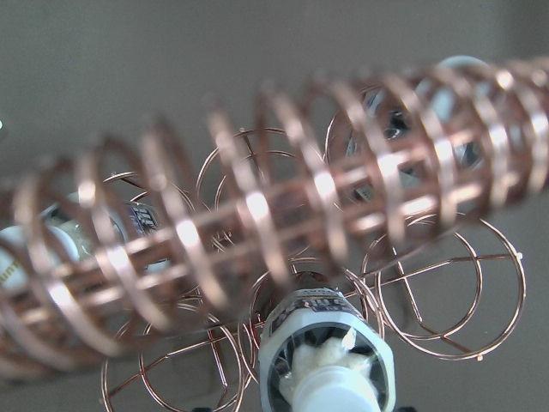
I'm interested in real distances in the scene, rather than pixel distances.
(1) How far are the spot at pixel 77,23 and the spot at pixel 383,292 from each other?
Solution: The distance is about 392 mm.
(2) Please determine how far apart the spot at pixel 523,314 and the spot at pixel 173,29 are.
Solution: Close to 411 mm.
(3) checking depth order, the spot at pixel 533,169 or the spot at pixel 324,397 nearer the camera?
Solution: The spot at pixel 324,397, I think.
(4) Which one is more in the foreground, the spot at pixel 523,314 or the spot at pixel 77,23?
Solution: The spot at pixel 523,314 is nearer.
